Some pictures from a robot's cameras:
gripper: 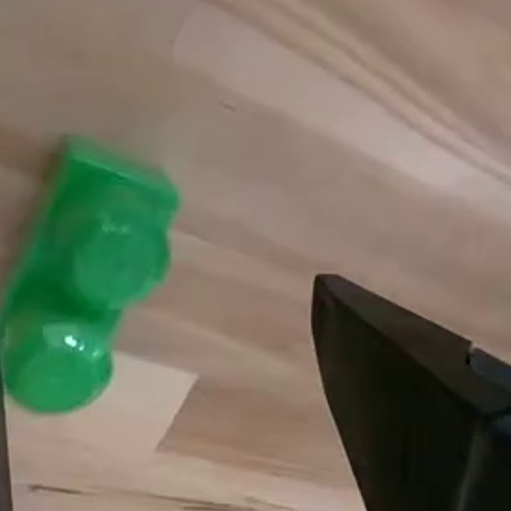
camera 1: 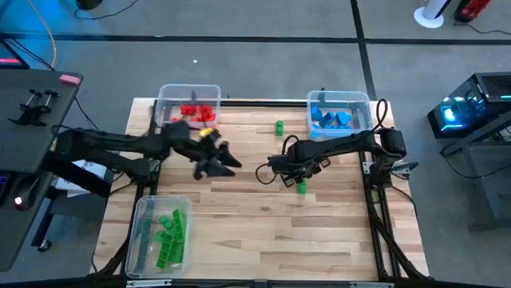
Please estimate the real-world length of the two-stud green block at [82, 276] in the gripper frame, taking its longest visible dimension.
About 7 centimetres
